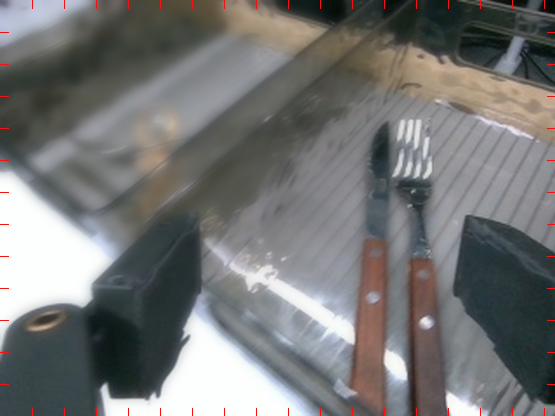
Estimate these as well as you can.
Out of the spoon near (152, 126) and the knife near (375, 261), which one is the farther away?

The spoon

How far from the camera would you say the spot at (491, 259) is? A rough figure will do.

Approximately 81 mm

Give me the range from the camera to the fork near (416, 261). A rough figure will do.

Approximately 210 mm

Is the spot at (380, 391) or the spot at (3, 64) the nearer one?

The spot at (380, 391)

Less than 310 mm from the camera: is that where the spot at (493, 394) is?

Yes

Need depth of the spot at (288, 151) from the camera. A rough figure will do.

Approximately 225 mm

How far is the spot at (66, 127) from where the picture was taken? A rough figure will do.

Approximately 315 mm

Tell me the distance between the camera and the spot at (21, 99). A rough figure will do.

Approximately 281 mm

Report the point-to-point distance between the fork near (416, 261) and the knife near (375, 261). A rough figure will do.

Approximately 23 mm

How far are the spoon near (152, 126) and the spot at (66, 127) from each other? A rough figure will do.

Approximately 70 mm

